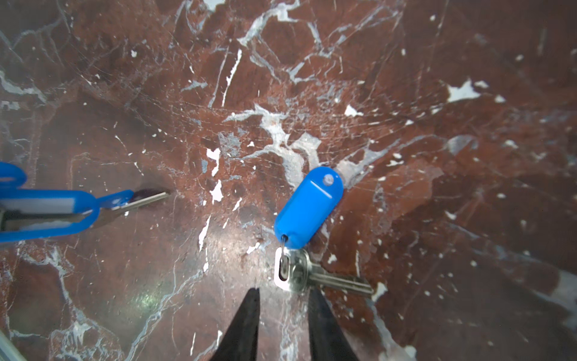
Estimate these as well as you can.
Left/right offset of the key at (331, 280) with respect to the end effector? Answer: Right by 26 mm.
Tell me the along-axis distance from the gripper's tips to the key at (331, 280). Answer: 16 mm.
